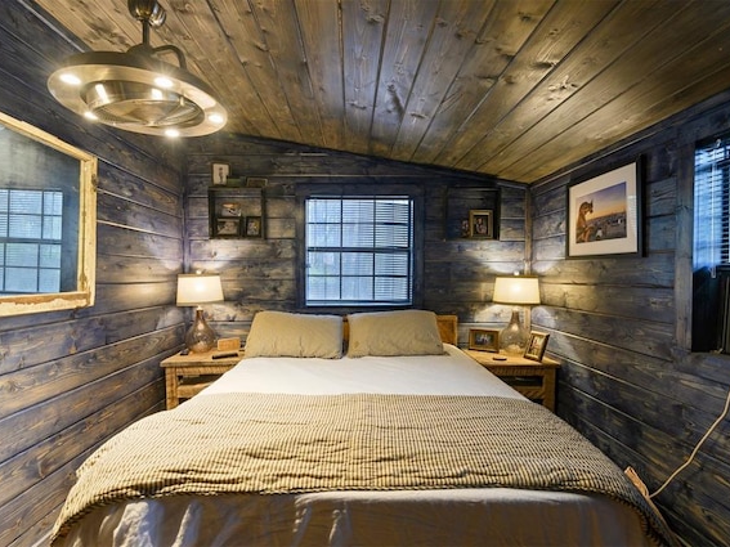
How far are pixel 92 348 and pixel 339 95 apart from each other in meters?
1.95

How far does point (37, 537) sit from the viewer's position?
1.54 metres

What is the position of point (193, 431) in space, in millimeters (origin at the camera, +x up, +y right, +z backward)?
(-574, -623, -1269)

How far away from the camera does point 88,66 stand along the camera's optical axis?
967 millimetres

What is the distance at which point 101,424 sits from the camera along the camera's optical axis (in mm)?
1941

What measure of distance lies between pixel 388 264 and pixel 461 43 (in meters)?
1.95

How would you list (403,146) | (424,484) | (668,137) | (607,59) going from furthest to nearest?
(403,146) → (668,137) → (607,59) → (424,484)

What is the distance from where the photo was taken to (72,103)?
115cm

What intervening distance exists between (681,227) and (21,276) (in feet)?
9.67

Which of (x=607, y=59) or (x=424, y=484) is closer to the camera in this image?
(x=424, y=484)

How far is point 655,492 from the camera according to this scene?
1834 millimetres

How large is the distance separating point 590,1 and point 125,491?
6.66ft

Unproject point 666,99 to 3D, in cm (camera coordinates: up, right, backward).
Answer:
(79, 136, -166)

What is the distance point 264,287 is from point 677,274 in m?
2.70

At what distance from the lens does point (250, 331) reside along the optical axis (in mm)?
2777

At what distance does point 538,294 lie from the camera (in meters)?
2.87

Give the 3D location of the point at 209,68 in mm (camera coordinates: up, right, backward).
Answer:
(1101, -842, -1889)

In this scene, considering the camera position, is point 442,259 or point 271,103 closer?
point 271,103

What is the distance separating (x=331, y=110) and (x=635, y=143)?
5.80 feet

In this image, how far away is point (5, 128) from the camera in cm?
135

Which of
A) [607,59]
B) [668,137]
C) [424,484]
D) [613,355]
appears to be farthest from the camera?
[613,355]

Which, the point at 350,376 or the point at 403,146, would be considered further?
the point at 403,146

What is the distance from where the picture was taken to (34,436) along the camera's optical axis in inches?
58.8
